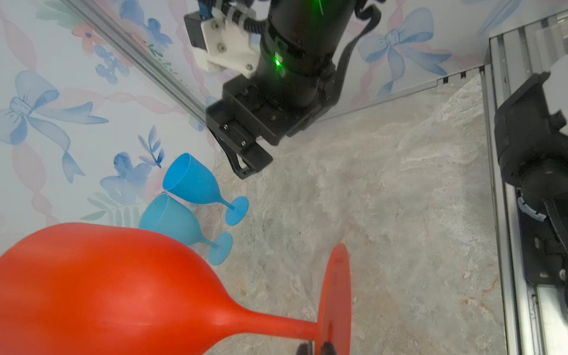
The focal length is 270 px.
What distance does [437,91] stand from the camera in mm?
483

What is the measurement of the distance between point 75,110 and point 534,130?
0.804m

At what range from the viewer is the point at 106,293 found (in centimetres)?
9.5

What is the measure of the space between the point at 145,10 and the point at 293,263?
1.964 feet

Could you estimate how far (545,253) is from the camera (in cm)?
26.6

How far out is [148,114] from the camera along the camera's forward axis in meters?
0.775

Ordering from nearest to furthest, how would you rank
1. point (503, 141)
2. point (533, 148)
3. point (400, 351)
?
point (533, 148) < point (503, 141) < point (400, 351)

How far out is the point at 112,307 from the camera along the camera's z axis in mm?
93

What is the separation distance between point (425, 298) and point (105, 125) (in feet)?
2.448

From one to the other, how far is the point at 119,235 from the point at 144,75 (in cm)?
77.7

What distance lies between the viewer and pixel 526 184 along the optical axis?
0.747ft

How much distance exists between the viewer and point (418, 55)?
1.751 ft

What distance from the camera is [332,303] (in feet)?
0.332

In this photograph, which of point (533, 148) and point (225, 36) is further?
point (225, 36)

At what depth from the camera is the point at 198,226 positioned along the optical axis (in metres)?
0.579

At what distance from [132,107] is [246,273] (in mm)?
496

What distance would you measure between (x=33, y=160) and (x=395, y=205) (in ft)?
2.269

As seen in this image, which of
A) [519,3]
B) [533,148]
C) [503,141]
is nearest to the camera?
[533,148]

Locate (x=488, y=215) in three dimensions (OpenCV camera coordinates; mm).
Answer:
(270, 47, 326)

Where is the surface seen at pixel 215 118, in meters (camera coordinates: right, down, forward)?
(-0.057, -0.046, 0.249)

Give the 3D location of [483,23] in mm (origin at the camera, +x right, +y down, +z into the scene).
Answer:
(345, -246, 454)

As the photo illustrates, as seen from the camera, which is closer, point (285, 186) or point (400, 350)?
point (400, 350)
